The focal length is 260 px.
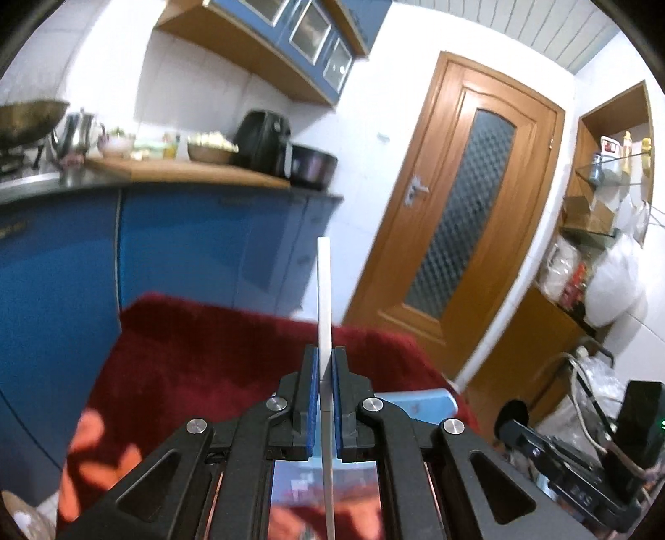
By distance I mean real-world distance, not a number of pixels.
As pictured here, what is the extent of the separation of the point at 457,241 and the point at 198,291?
1288 millimetres

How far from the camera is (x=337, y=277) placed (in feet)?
5.277

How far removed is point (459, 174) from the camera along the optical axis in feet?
4.088

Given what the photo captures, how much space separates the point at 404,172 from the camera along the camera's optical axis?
4.383ft

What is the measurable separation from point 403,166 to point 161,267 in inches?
49.94

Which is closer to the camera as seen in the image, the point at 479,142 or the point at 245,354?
the point at 245,354

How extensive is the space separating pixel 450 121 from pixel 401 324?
4.099 ft

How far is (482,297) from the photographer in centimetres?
132.9

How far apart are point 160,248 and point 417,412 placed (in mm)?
589

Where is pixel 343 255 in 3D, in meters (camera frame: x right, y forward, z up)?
(0.066, 1.564, 0.087)

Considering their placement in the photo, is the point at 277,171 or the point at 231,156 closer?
the point at 231,156

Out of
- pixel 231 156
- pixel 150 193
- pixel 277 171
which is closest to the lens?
pixel 150 193

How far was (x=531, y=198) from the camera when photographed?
1.110 m

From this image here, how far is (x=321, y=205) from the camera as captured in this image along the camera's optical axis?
4.301 ft

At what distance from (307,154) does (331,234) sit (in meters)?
0.515

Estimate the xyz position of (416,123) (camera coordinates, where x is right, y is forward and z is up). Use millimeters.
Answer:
(475, 1249, 834)

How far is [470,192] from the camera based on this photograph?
124.9 centimetres

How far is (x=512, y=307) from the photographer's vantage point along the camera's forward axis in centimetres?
123.0

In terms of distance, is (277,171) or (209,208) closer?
(209,208)

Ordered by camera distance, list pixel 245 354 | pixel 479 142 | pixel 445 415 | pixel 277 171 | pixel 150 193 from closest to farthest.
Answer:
pixel 445 415 → pixel 245 354 → pixel 150 193 → pixel 277 171 → pixel 479 142

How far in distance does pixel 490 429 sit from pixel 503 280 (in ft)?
2.694

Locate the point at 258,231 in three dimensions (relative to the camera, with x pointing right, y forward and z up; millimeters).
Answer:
(-258, 885, 137)

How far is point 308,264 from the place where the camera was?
60.32 inches
